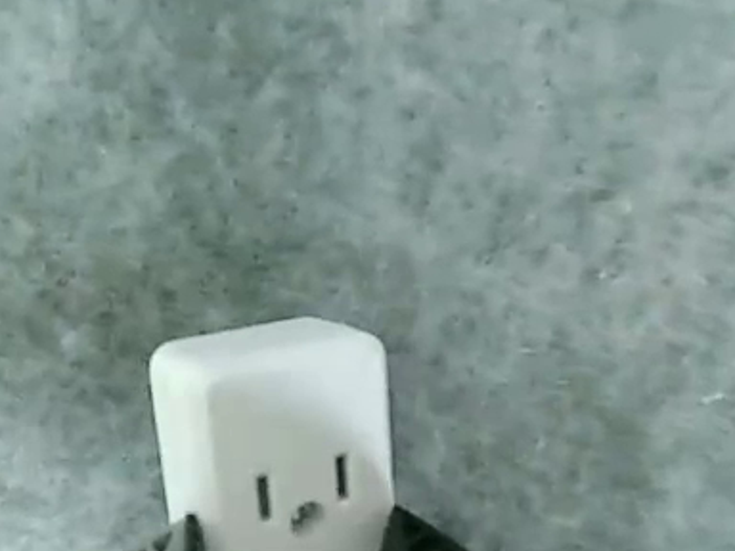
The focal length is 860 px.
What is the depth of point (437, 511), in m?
0.141
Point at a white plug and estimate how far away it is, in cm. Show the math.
Pixel: (272, 414)
Endpoints: (201, 525), (393, 501)
Size in the image = sqrt((393 - 201)^2 + (525 - 501)^2) = 193 px
Real size ≈ 2.8 cm
Depth = focal length * real size / size in the image = 860 * 2.8 / 193 = 12.5 cm
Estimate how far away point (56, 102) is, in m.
0.140
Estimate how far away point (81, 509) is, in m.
0.153
